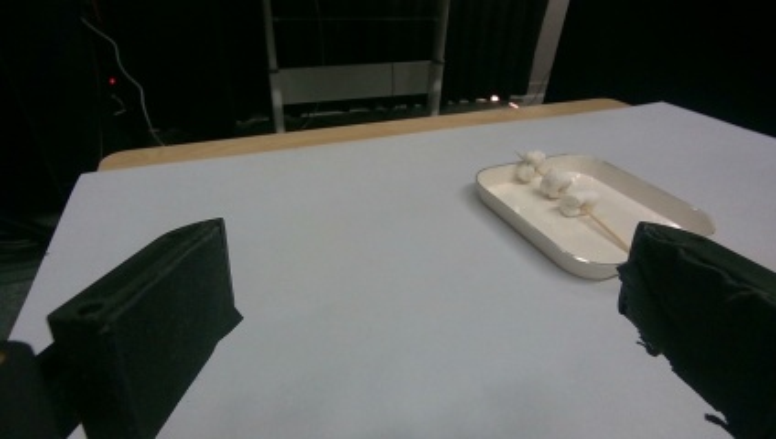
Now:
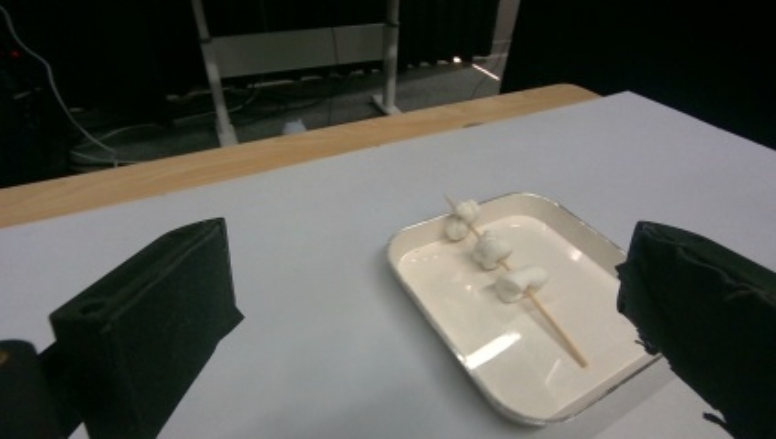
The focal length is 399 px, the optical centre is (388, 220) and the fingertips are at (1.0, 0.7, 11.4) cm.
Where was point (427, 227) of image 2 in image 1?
[503, 170]
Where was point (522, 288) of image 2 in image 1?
[580, 202]
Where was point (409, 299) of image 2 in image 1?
[493, 213]
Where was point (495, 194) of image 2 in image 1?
[554, 153]
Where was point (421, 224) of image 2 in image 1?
[498, 167]
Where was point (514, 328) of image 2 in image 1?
[576, 231]
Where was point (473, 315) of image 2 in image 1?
[543, 223]
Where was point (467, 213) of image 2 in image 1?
[535, 158]
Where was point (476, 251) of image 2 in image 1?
[542, 184]
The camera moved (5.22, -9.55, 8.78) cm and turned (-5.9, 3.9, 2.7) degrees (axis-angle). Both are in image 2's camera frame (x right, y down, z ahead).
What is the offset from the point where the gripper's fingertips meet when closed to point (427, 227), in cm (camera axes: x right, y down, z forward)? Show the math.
Match in image 1: (503, 170)
Lens distortion: small
Corrected for the turn = (503, 170) rotated by (5.9, -3.9, -2.7) degrees = (473, 124)
Disparity in y = 124 - 227 = -103 px
Pixels from centre = 124 - 220 = -96 px
Depth = (focal length * move down - pixels from centre * move ahead) / disparity = (399 * (-9.55) - (-96) * 8.78) / (-103) = (-3810.45 - (-842.88)) / (-103) = -2967.57 / (-103) = 28.8 cm
Right of the camera = (x - centre x) * depth / focal length = (427 - 388) * 28.8 / 399 = 2.8 cm
Down from the camera = (y - centre y) * depth / focal length = (227 - 220) * 28.8 / 399 = 0.5 cm
Offset = (right, down, depth) - fingertips = (2.8, 0.5, 28.8) - (1.0, 0.7, 11.4) = (1.8, -0.2, 17.4) cm
Would closing now pinch that exact spot? no
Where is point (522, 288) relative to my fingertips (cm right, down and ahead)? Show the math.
Match in image 1: (580, 202)
Lens distortion: small
Corrected for the turn = (580, 202) rotated by (5.9, -3.9, -2.7) degrees = (547, 153)
Disparity in y = 153 - 288 = -135 px
Pixels from centre = 153 - 220 = -67 px
Depth = (focal length * move down - pixels from centre * move ahead) / disparity = (399 * (-9.55) - (-67) * 8.78) / (-135) = (-3810.45 - (-588.26)) / (-135) = -3222.19 / (-135) = 23.9 cm
Right of the camera = (x - centre x) * depth / focal length = (522 - 388) * 23.9 / 399 = 8.0 cm
Down from the camera = (y - centre y) * depth / focal length = (288 - 220) * 23.9 / 399 = 4.1 cm
Offset = (right, down, depth) - fingertips = (8.0, 4.1, 23.9) - (1.0, 0.7, 11.4) = (7.0, 3.4, 12.5) cm
Would closing now pinch that exact spot? no
